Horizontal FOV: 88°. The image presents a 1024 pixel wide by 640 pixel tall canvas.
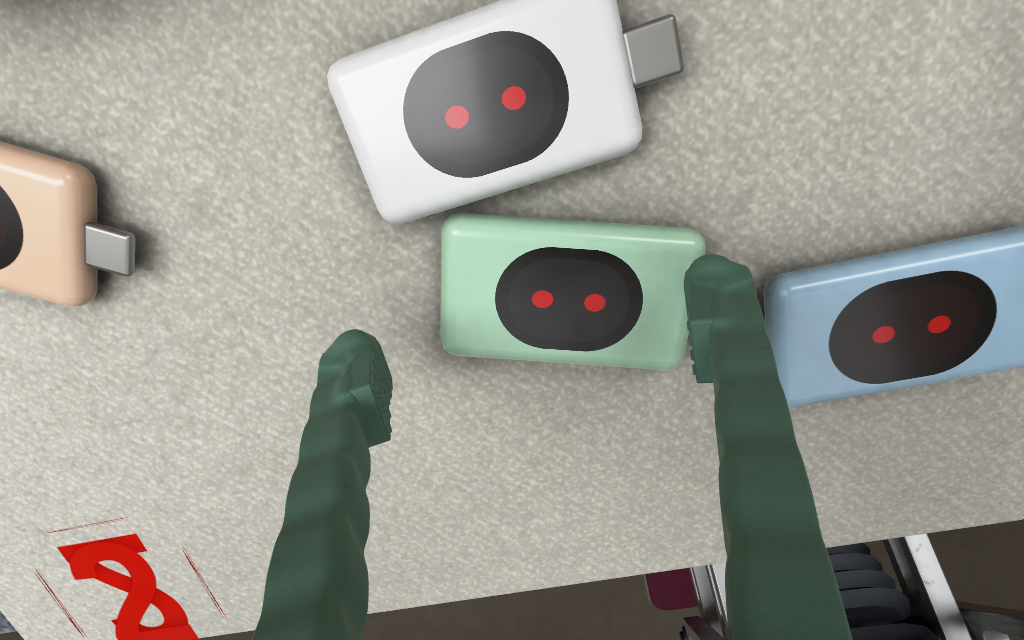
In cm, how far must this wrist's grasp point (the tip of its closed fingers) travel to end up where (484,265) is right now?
2.8

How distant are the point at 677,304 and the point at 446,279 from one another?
0.08 m

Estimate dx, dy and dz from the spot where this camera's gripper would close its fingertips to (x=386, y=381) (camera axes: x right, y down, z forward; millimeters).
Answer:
(-46, 17, -3)

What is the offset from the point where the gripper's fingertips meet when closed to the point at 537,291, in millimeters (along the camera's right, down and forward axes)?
(3, -12, 13)

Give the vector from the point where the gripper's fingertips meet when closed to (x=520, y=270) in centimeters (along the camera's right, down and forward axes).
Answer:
(-0.3, -1.9, 1.0)

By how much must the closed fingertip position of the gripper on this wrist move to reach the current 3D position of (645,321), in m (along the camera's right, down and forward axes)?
(0.041, -0.002, 0.016)

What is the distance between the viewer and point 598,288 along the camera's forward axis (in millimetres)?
185

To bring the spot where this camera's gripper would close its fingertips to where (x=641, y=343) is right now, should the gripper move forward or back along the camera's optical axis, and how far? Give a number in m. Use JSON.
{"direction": "forward", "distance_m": 0.019}

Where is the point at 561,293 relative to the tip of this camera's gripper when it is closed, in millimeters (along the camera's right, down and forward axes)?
(11, -12, 13)

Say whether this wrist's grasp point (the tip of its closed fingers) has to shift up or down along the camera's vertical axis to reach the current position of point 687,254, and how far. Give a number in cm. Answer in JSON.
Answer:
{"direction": "up", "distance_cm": 2.4}

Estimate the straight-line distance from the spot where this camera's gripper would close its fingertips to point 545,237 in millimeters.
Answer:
31

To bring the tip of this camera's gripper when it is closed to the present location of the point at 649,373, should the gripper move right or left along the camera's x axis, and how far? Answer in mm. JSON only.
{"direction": "right", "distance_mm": 49}

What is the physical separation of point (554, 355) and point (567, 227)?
47 mm

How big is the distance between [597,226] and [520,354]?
0.05m

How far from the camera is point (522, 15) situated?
0.506 ft

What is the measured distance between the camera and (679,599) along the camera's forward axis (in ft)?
2.96

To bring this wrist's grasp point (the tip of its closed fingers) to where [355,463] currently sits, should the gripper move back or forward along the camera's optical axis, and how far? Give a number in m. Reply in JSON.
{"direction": "back", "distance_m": 0.055}

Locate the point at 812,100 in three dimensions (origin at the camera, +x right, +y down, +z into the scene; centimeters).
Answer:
(9.7, -7.1, 17.3)

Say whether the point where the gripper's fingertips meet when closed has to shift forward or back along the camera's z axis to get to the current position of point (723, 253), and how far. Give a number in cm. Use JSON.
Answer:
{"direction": "forward", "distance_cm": 2.0}

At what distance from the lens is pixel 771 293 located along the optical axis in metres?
0.19
